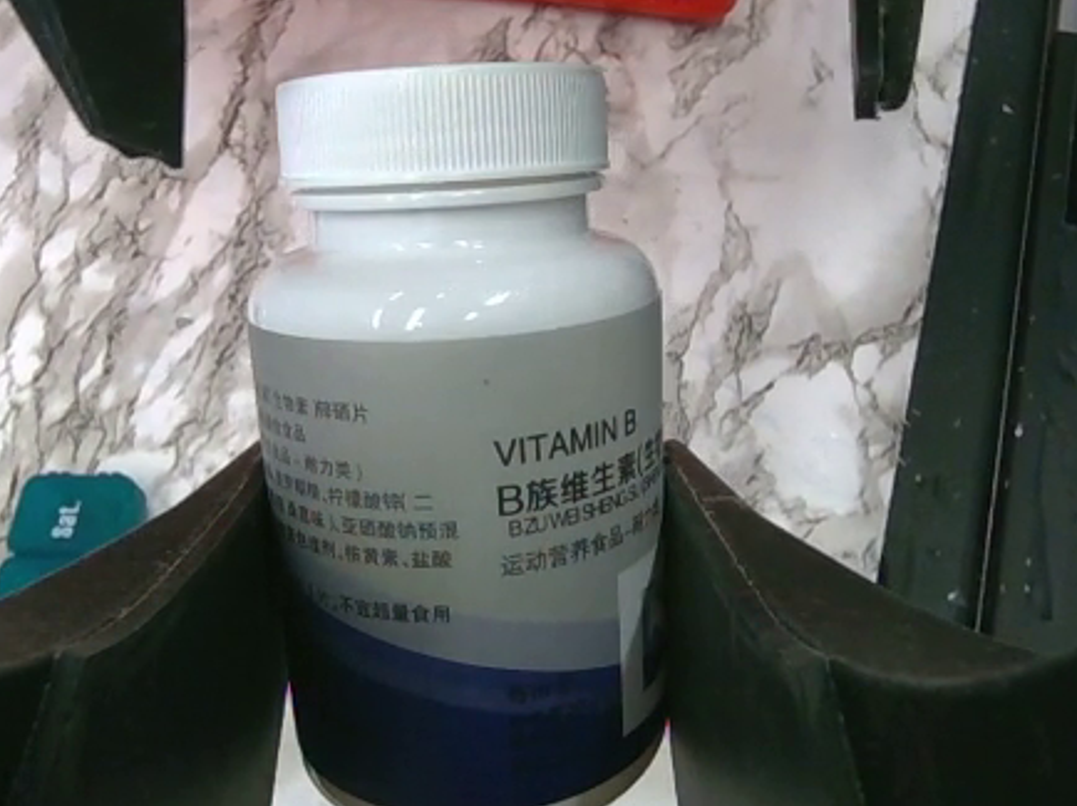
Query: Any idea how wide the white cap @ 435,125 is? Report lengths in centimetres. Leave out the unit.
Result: 1
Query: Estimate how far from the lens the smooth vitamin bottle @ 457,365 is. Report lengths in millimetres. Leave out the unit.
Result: 97
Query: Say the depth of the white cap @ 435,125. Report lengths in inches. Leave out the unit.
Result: 4
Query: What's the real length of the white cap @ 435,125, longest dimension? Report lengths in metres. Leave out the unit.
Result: 0.04
